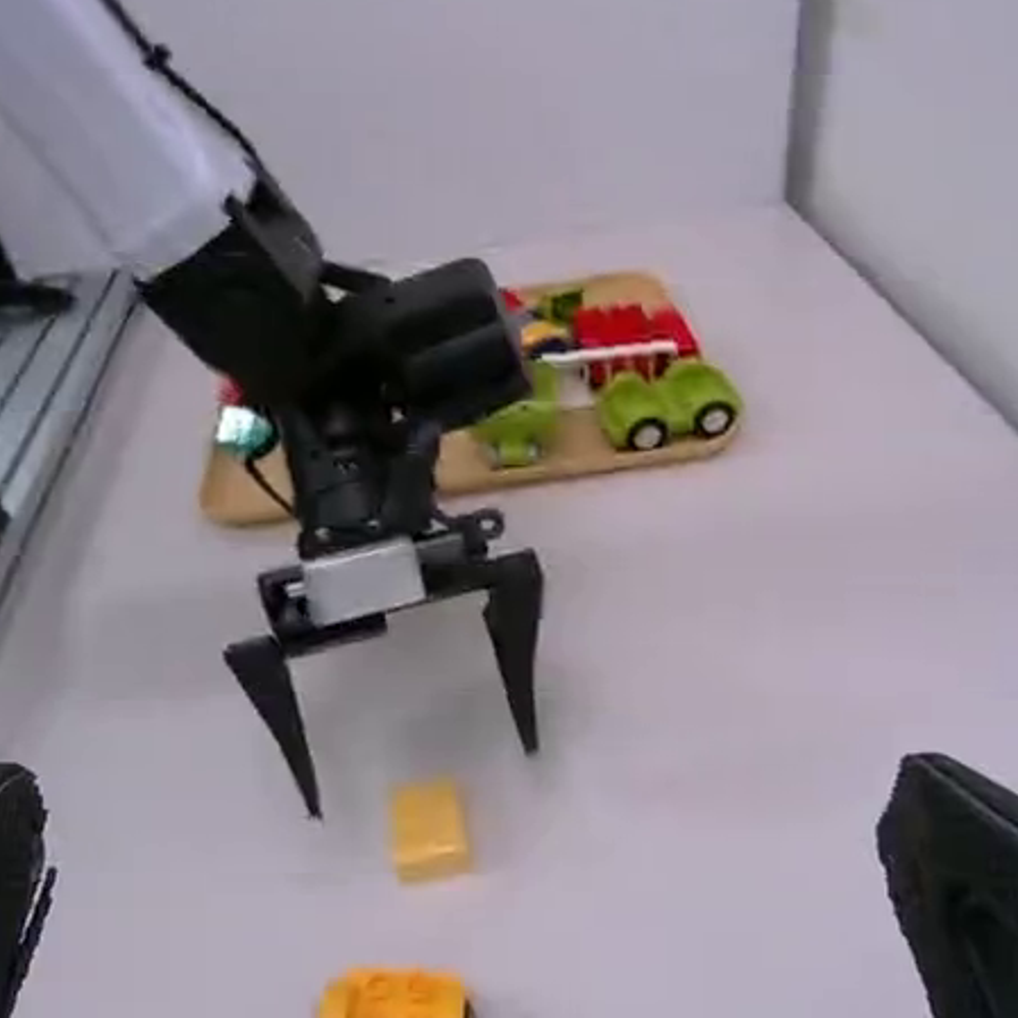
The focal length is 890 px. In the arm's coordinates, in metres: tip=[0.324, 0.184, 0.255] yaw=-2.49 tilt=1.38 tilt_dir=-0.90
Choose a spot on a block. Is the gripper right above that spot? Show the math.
Block: at (429, 830)
Spot straight below the gripper: below the picture
Gap right in the picture ≈ -0.046 m
Gap up in the picture ≈ 0.169 m
Picture right, in the arm's axes = (cos(yaw), sin(yaw)) = (cos(-2.49), sin(-2.49)) = (-0.795, -0.606)
Picture up, in the arm's axes = (-sin(yaw), cos(yaw)) = (0.606, -0.795)
Move = gap right × picture right + gap up × picture up = -0.046 × (-0.795, -0.606) + 0.169 × (0.606, -0.795) = (0.139, -0.106) m
New position = tip + move = (0.324, 0.184) + (0.139, -0.106) = (0.463, 0.078) m
Distance to move = √(0.139² + (-0.106)²) = 0.175 m
Lined up (within 0.02 m)? 0.175 ≥ 0.02, so no
